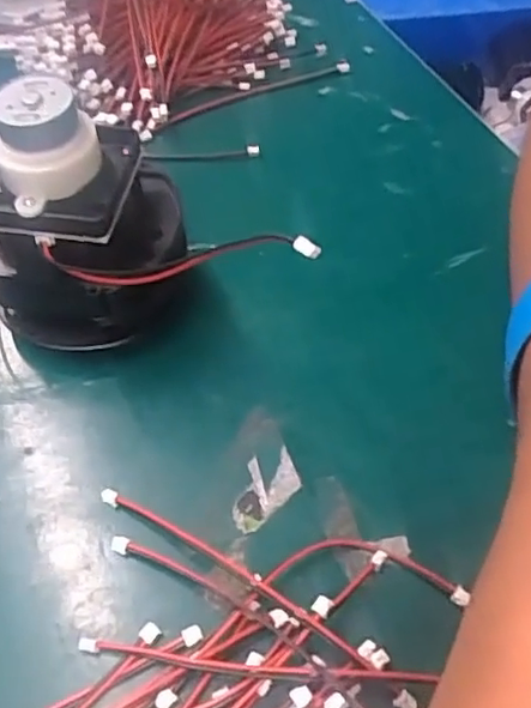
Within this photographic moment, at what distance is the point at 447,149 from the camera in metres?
0.314

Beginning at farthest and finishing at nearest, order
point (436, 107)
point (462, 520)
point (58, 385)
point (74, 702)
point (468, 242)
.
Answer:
point (436, 107), point (468, 242), point (58, 385), point (462, 520), point (74, 702)

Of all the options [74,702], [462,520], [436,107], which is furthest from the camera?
[436,107]

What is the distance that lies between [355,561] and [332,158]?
0.565 ft

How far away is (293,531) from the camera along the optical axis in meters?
0.221

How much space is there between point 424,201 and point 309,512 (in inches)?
5.58

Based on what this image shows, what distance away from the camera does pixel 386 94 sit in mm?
333

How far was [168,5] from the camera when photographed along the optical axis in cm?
33.3

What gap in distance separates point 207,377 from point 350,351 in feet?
0.166

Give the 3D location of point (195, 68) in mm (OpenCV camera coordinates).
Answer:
(-32, -131, 330)

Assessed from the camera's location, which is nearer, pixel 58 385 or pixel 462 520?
pixel 462 520

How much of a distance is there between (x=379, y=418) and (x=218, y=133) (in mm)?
155

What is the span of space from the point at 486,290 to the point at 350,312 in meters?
0.052

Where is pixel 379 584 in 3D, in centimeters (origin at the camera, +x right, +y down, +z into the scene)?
(3.3, 6.6, 21.0)

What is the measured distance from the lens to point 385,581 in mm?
210

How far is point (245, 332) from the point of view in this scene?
26.1 cm

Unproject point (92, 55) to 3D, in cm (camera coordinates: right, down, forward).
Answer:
(-7.5, -13.1, 31.2)

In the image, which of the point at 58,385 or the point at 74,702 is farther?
the point at 58,385

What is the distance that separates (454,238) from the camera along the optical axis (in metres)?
0.284

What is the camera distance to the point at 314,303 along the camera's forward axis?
265 millimetres

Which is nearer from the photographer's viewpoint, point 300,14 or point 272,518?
point 272,518

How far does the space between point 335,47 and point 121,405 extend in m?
0.214

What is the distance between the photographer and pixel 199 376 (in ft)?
0.821
